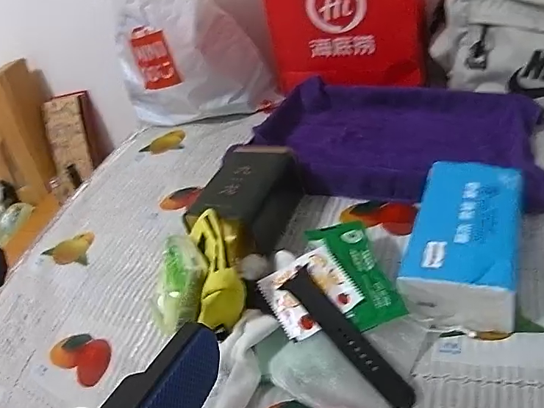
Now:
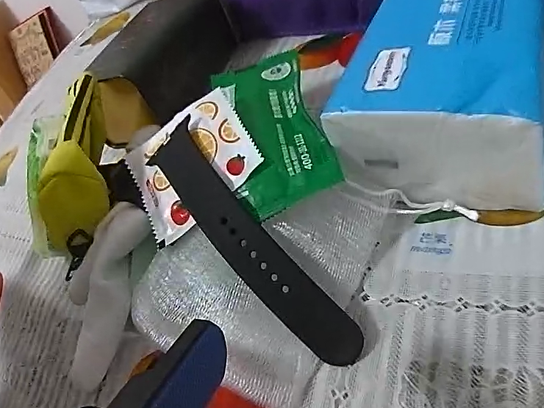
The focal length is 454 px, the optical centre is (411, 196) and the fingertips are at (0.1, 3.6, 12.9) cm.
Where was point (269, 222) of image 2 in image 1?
[365, 332]
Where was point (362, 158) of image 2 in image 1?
[416, 301]
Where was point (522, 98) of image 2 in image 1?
[505, 277]
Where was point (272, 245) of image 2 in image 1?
[367, 344]
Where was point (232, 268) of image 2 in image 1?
[343, 356]
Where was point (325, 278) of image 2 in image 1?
[395, 364]
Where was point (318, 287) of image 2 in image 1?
[393, 368]
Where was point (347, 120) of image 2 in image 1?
[412, 282]
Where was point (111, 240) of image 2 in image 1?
[248, 333]
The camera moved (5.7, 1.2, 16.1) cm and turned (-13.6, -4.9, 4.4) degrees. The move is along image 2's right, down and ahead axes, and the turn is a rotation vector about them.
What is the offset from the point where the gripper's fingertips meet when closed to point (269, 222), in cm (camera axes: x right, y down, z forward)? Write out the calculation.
Same point in image 1: (365, 332)
Lens distortion: small
With the camera's turn undone = (365, 332) rotated by (13.6, 4.9, -4.4) degrees = (411, 222)
Shift in x = 411 - 269 = 142 px
Pixels from centre = 411 - 411 = 0 px
Depth = (focal length * move right - pixels from centre * move ahead) / shift = (454 * 5.7 - 0 * 16.1) / 142 = (2587.8 - 0) / 142 = 2587.8 / 142 = 18.2 cm
Right of the camera ~ -5.9 cm
Down from the camera ~ 1.1 cm
From the fingertips = (right, down, depth) - fingertips = (-5.9, 1.1, 18.2) - (0.1, 3.6, 12.9) = (-6.0, -2.5, 5.3) cm
Would the fingertips close on that exact spot? no
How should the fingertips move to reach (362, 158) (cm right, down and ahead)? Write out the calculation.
Same point in image 1: (416, 301)
Lens distortion: small
With the camera's turn undone = (416, 301) rotated by (13.6, 4.9, -4.4) degrees = (458, 190)
Shift in x = 458 - 362 = 96 px
Pixels from centre = 458 - 411 = 47 px
Depth = (focal length * move right - pixels from centre * move ahead) / shift = (454 * 5.7 - 47 * 16.1) / 96 = (2587.8 - 756.7) / 96 = 1831.1 / 96 = 19.1 cm
Right of the camera = (x - centre x) * depth / focal length = (362 - 411) * 19.1 / 454 = -2.1 cm
Down from the camera = (y - centre y) * depth / focal length = (158 - 196) * 19.1 / 454 = -1.6 cm
From the fingertips = (right, down, depth) - fingertips = (-2.1, -1.6, 19.1) - (0.1, 3.6, 12.9) = (-2.2, -5.2, 6.2) cm
Would the fingertips close on that exact spot? no
